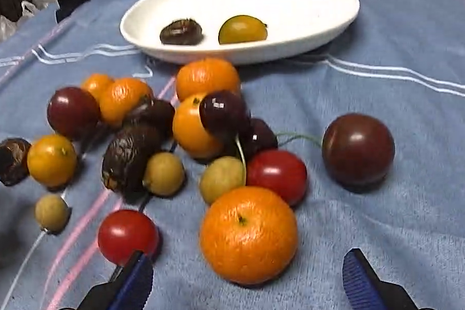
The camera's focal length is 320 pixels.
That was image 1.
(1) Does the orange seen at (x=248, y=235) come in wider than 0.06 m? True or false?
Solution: false
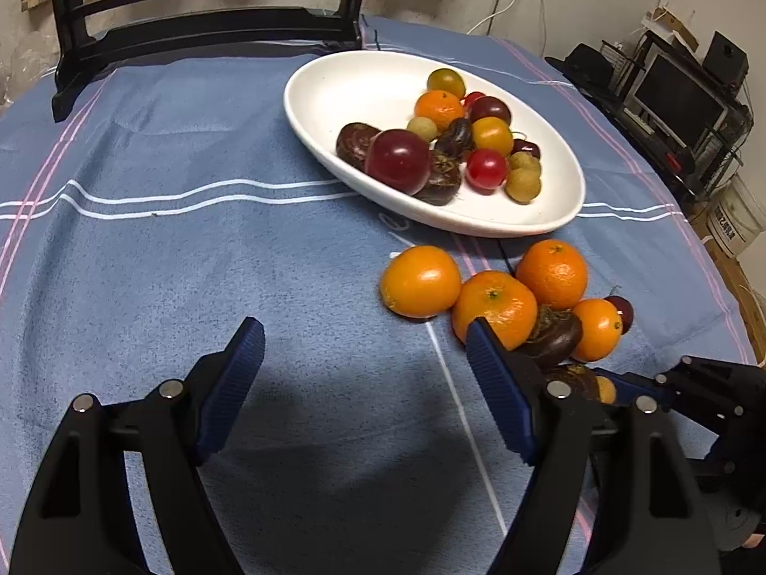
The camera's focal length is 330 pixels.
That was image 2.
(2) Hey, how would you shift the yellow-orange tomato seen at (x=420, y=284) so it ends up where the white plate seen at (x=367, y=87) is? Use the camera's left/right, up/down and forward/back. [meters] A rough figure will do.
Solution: 0.02 to the left, 0.17 up and 0.15 forward
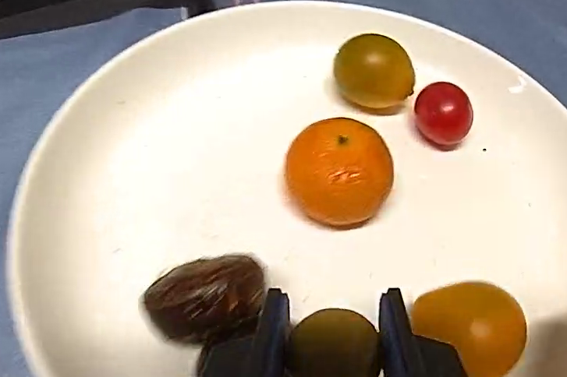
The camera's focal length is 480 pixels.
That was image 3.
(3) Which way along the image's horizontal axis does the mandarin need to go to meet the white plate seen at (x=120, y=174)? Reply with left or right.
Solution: left
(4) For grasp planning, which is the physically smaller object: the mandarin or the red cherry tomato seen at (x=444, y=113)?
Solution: red cherry tomato
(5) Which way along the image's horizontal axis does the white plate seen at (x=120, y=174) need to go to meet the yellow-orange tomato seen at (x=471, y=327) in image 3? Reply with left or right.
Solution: right
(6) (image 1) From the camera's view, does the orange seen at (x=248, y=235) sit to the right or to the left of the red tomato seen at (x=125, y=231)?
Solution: right
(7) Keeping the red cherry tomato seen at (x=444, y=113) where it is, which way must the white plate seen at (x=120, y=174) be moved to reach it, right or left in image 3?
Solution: right
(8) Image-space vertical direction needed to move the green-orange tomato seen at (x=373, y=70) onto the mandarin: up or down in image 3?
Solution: down
